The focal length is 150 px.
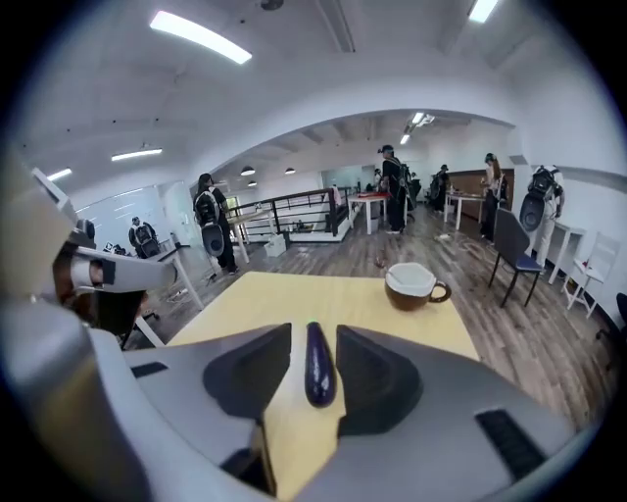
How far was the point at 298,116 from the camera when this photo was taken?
2.11m

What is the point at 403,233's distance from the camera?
2791mm

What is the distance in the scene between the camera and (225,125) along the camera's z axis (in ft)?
8.41

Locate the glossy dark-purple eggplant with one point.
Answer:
(319, 373)

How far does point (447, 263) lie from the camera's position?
5.266 ft

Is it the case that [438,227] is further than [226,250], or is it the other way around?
[438,227]

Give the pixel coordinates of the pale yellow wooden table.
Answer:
[294,293]

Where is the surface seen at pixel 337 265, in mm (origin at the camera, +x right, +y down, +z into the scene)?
(298, 186, 1991)

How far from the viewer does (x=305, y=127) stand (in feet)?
7.29

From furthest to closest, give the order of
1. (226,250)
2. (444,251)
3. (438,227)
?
(438,227) > (226,250) > (444,251)

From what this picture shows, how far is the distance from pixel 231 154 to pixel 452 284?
4.67 metres

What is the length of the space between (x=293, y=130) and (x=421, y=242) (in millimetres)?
3098

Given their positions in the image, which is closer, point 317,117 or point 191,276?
point 317,117

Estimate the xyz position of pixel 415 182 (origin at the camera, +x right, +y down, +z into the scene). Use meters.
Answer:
(2.634, -1.808, 3.241)

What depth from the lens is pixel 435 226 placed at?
9.851ft

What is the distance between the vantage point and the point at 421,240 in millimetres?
2367

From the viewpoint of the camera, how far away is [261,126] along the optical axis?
239.1 centimetres

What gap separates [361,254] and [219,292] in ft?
7.11

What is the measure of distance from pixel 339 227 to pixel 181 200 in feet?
17.36
